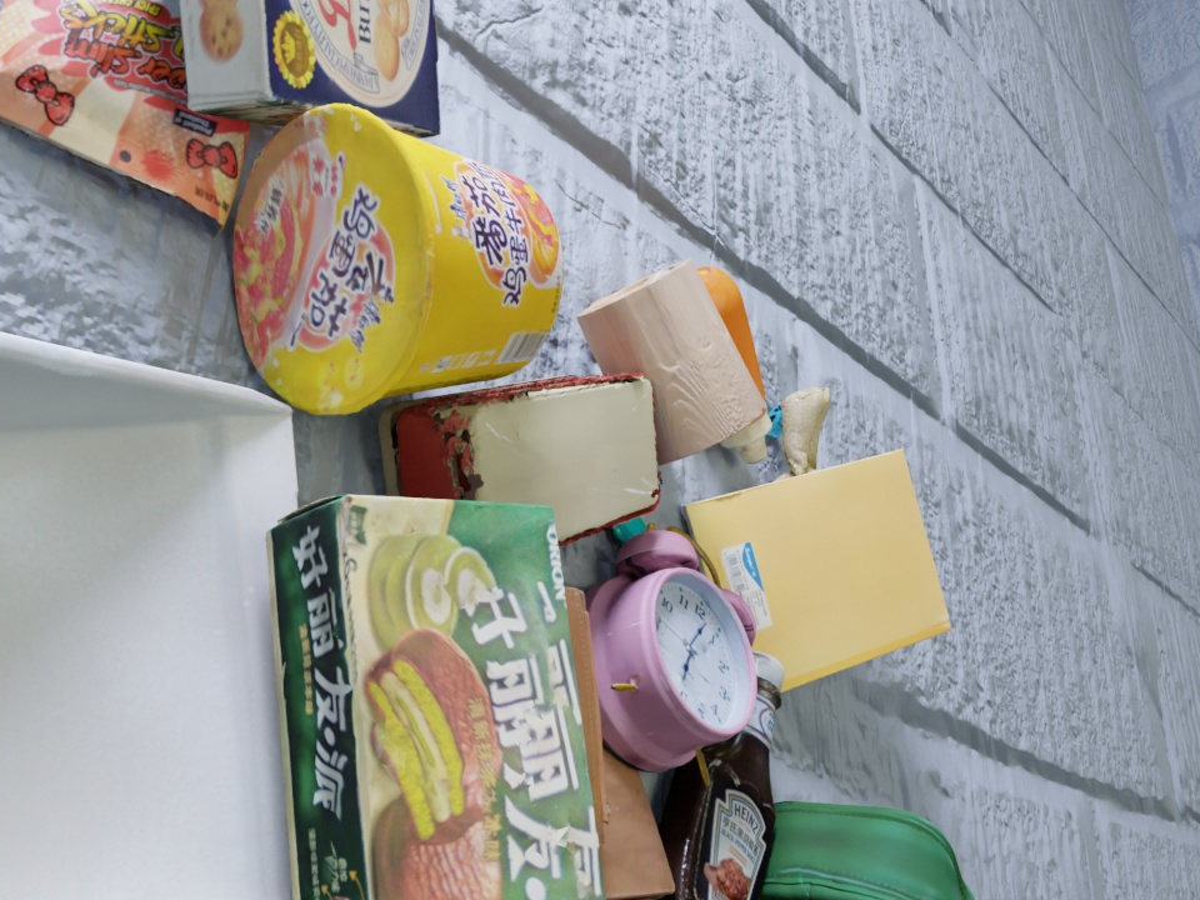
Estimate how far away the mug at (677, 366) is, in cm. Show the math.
Edges: (654, 272), (752, 462)
Real size ~ 13.5 cm
Apparent size = sqrt((752 - 654)**2 + (462 - 272)**2) = 214 px
Focal length ~ 1150 px
Distance from the camera = focal length * real size / apparent size = 1150 * 13.5 / 214 = 72.5 cm
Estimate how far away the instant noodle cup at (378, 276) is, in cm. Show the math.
Edges: (232, 262), (563, 262)
Real size ~ 15.9 cm
Apparent size = 563 - 232 = 331 px
Distance from the camera = focal length * real size / apparent size = 1150 * 15.9 / 331 = 55.2 cm
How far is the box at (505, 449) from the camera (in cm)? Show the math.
Edges: (385, 476), (656, 452)
Real size ~ 14.8 cm
Apparent size = sqrt((656 - 385)**2 + (476 - 452)**2) = 272 px
Distance from the camera = focal length * real size / apparent size = 1150 * 14.8 / 272 = 62.6 cm
